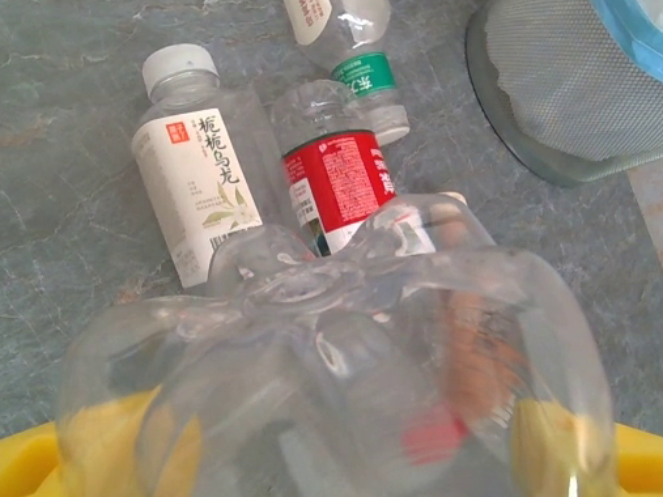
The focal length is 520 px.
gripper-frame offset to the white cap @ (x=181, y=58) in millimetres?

Left 91 mm, up 35 mm and forward 218 mm

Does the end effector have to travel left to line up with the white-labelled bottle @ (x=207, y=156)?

Yes

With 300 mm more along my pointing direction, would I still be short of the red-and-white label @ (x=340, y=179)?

No

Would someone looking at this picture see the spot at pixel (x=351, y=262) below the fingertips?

No

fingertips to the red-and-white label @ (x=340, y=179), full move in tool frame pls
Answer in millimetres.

Left 5 mm, down 30 mm and forward 207 mm

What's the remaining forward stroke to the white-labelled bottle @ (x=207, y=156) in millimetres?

Around 180 mm

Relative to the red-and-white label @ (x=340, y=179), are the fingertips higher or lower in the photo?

Lower

